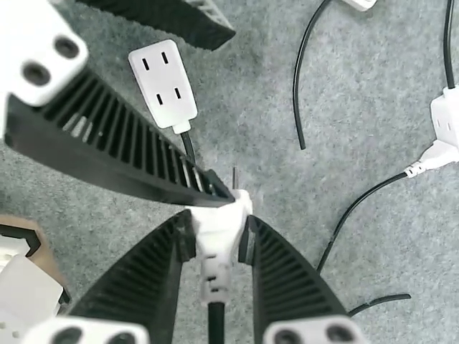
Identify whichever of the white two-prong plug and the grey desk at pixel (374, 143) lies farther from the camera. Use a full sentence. Of the white two-prong plug and the grey desk, the more distant from the viewpoint is the grey desk.
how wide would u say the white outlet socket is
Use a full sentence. To grasp the white outlet socket, the gripper must open about 3.0 cm.
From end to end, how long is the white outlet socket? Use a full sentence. Measured along its longest side, the white outlet socket is about 5.6 cm.
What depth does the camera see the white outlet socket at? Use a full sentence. From the viewpoint of this photo, the white outlet socket is 20.0 cm away.
